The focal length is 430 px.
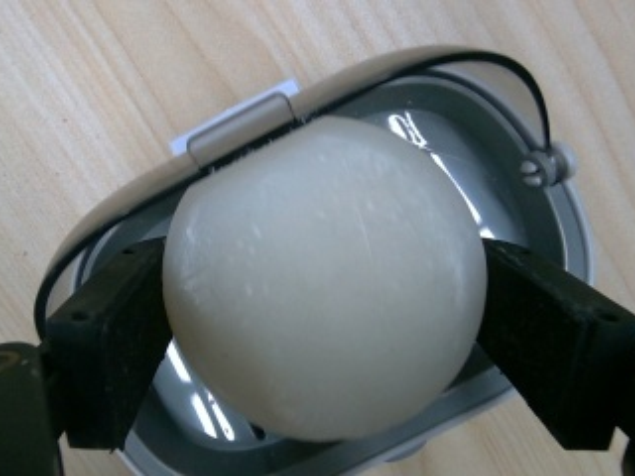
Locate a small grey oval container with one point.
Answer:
(548, 213)

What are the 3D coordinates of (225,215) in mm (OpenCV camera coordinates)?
(-16, -4, 73)

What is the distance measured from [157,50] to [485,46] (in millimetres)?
107

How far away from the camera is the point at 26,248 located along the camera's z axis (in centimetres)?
13.8

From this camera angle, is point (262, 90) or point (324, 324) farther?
point (262, 90)

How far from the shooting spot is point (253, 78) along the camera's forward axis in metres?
0.139

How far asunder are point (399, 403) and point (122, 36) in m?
0.133

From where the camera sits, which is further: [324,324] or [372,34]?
[372,34]

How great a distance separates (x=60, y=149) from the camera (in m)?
0.135

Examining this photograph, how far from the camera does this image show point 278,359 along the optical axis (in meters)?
0.075

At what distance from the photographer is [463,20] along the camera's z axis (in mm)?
145

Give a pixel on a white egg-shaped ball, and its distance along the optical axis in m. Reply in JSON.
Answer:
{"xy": [324, 276], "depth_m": 0.073}

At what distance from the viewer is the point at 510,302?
0.282 feet

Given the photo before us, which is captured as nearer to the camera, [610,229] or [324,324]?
[324,324]

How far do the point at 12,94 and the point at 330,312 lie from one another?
0.426 ft

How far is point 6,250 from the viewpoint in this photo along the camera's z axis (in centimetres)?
13.8

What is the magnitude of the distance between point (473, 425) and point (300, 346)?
0.399ft

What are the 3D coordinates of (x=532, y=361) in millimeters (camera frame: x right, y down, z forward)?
(38, 22, 81)

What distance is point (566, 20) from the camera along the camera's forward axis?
14.9 cm
